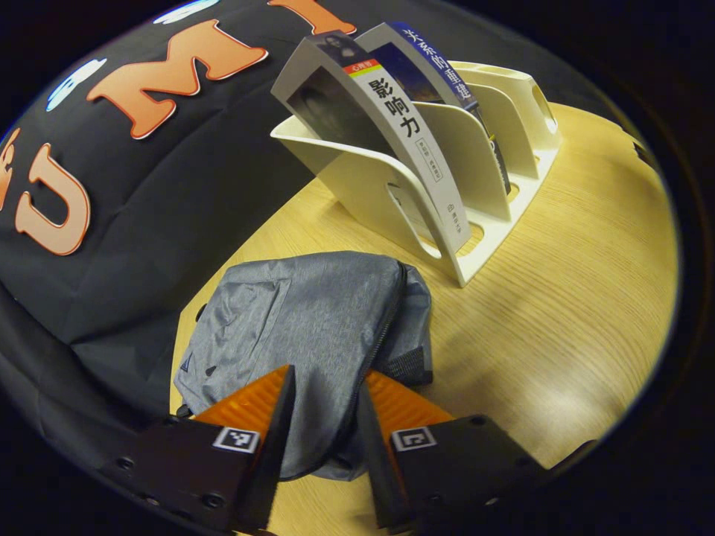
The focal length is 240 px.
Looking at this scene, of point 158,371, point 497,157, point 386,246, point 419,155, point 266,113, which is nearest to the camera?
point 419,155

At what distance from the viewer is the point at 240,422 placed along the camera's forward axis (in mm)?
68

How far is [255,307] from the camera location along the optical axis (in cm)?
30.2

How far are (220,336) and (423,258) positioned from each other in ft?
0.990

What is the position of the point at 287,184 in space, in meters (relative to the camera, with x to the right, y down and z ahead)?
(-0.177, -0.249, 0.567)

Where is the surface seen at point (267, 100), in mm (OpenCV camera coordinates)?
(-188, -454, 396)

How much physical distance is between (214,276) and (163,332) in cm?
33.3

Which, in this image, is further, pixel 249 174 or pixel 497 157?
pixel 249 174

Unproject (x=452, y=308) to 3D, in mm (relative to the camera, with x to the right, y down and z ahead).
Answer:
(85, 40, 198)

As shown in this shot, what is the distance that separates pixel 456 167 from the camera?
20.9 cm

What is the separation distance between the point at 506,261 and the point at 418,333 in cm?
11.6

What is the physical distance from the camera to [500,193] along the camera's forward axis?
18.5 centimetres

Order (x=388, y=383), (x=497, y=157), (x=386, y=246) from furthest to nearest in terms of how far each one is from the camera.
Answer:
(x=386, y=246)
(x=497, y=157)
(x=388, y=383)

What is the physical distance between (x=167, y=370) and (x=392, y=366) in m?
0.935

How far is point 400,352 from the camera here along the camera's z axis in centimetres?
16.4

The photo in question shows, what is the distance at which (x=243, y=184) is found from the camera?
0.497m

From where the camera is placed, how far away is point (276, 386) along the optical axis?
0.351ft

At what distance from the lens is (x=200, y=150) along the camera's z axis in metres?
0.384

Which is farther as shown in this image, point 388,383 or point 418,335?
point 418,335

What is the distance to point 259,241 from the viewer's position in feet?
1.759

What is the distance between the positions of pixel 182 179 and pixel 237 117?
0.691 feet

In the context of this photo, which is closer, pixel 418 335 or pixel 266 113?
pixel 418 335

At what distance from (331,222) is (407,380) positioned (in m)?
0.327
